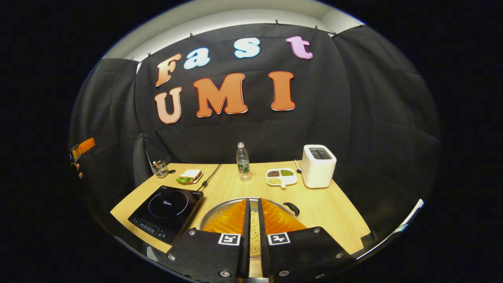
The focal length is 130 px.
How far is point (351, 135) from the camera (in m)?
0.721
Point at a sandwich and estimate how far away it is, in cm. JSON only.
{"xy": [191, 175], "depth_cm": 60.4}
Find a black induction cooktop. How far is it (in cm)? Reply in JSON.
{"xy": [163, 215], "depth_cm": 29.8}
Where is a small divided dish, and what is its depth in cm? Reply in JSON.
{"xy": [280, 176], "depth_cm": 60.8}
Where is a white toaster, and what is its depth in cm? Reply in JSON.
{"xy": [318, 158], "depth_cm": 46.3}
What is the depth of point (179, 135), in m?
0.815
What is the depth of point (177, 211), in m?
0.336
